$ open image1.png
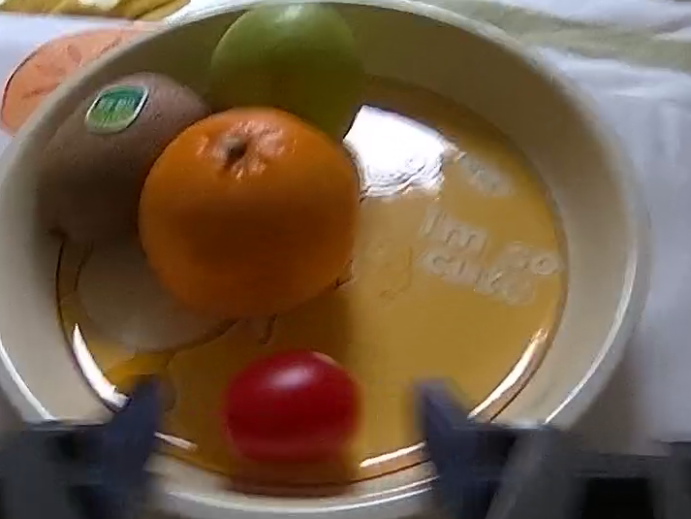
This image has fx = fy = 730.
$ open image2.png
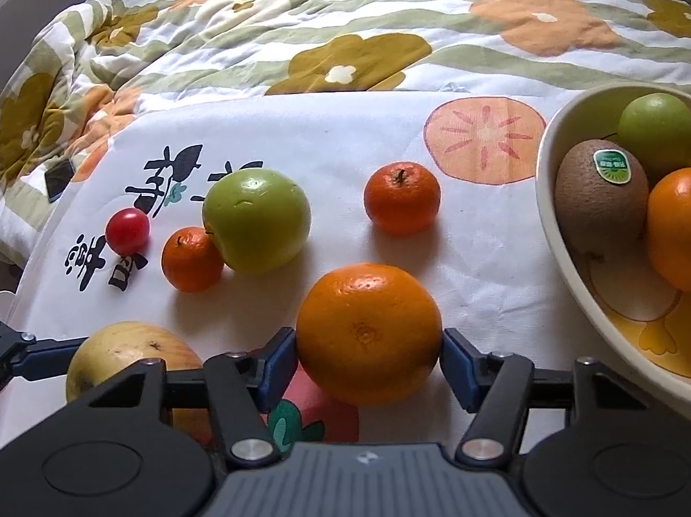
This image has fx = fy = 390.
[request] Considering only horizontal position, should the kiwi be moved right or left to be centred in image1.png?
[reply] Right.
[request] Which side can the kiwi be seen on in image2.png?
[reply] Right.
